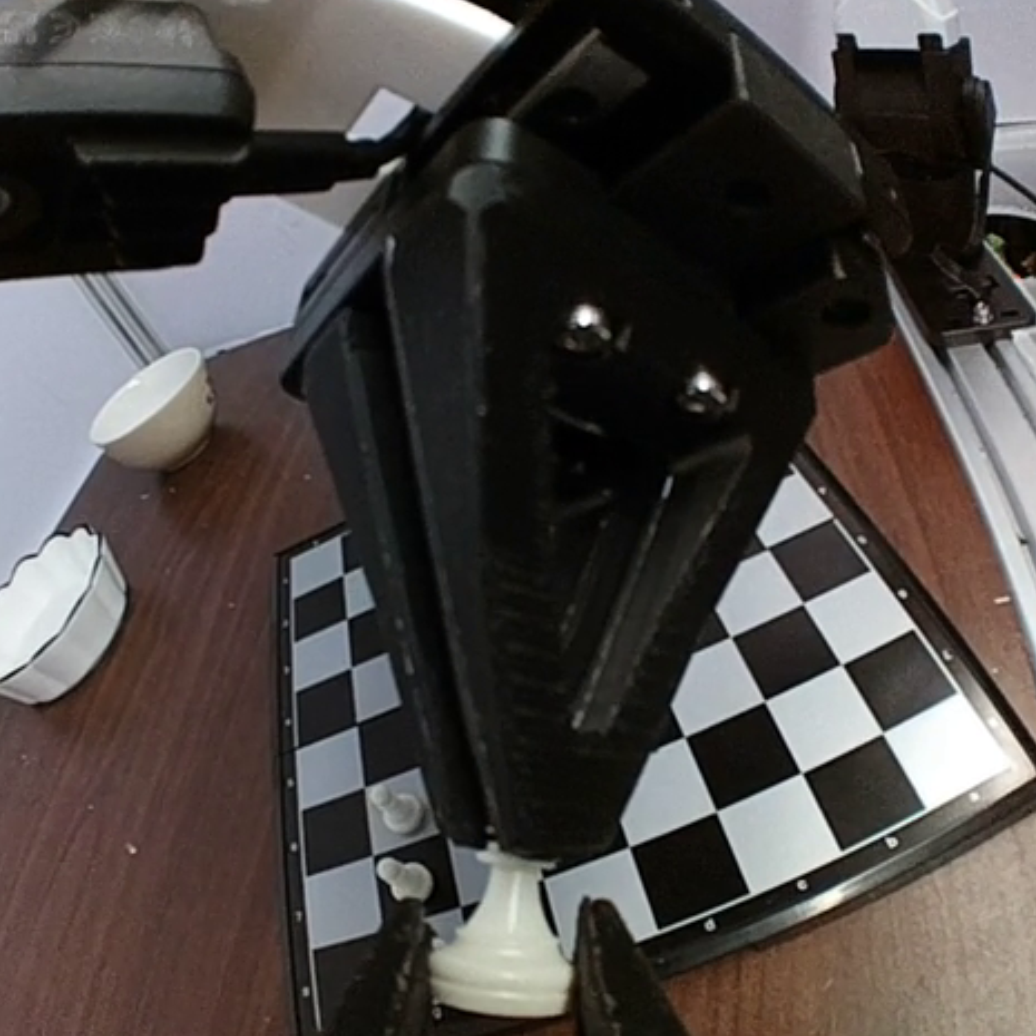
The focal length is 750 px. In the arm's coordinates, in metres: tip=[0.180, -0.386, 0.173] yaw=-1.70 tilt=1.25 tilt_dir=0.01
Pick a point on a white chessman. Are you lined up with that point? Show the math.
White chessman: at (404, 814)
Spot straight below the gripper: (505, 933)
Error right in the image ≈ -0.095 m
Error up in the image ≈ 0.093 m
Image right, in the arm's axes = (cos(yaw), sin(yaw)) = (cos(-1.70), sin(-1.70)) = (-0.129, -0.992)
Image up, in the arm's axes = (-sin(yaw), cos(yaw)) = (0.992, -0.129)
Move = error right × image right + error up × image up = -0.095 × (-0.129, -0.992) + 0.093 × (0.992, -0.129) = (0.105, 0.082) m
Goal = tip + move = (0.180, -0.386) + (0.105, 0.082) = (0.285, -0.304) m
Length of the move = √(0.105² + 0.082²) = 0.133 m
Lined up (within 0.02 m)? 0.133 ≥ 0.02, so no
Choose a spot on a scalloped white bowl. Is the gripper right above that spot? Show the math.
Scalloped white bowl: at (43, 662)
Spot straight below the gripper: (505, 933)
Error right in the image ≈ -0.360 m
Error up in the image ≈ 0.210 m
Image right, in the arm's axes = (cos(yaw), sin(yaw)) = (cos(-1.70), sin(-1.70)) = (-0.129, -0.992)
Image up, in the arm's axes = (-sin(yaw), cos(yaw)) = (0.992, -0.129)
Move = error right × image right + error up × image up = -0.360 × (-0.129, -0.992) + 0.210 × (0.992, -0.129) = (0.255, 0.330) m
Goal = tip + move = (0.180, -0.386) + (0.255, 0.330) = (0.435, -0.056) m
Length of the move = √(0.255² + 0.330²) = 0.417 m
Lined up (within 0.02 m)? 0.417 ≥ 0.02, so no
